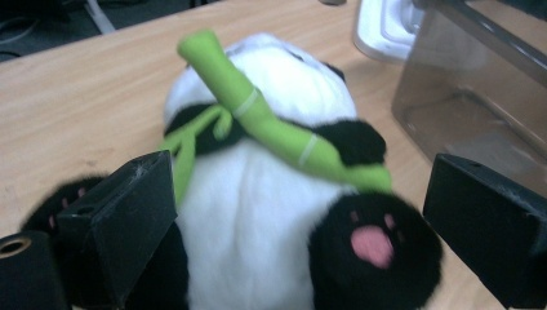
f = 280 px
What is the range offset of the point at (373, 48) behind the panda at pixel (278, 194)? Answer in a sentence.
The point at (373, 48) sits deeper in the scene than the panda at pixel (278, 194), by 21.6 cm.
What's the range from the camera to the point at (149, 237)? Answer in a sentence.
The camera's distance to the point at (149, 237) comes out to 7.7 cm.
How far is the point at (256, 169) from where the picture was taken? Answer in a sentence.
Along the camera's viewing axis, the point at (256, 169) is 15.0 cm out.
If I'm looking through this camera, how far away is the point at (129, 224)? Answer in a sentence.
The point at (129, 224) appears at a camera distance of 6.8 cm.
